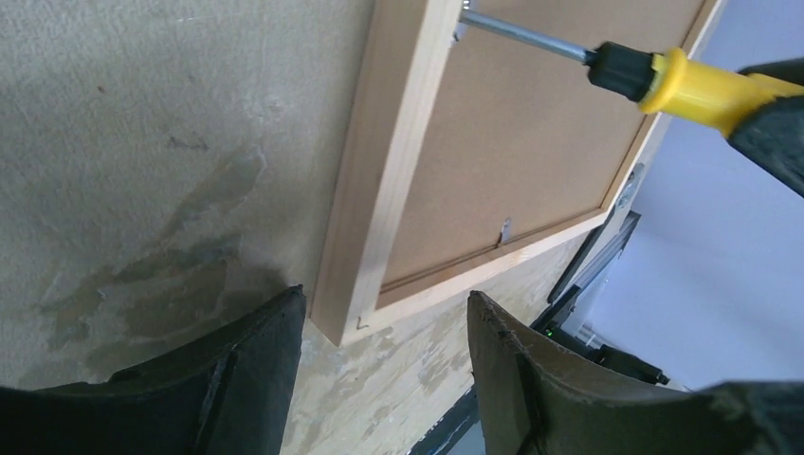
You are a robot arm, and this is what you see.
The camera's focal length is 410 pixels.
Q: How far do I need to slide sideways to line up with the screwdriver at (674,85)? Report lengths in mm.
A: Right: 81 millimeters.
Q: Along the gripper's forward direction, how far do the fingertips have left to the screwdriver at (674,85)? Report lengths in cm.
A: 2.3 centimeters.
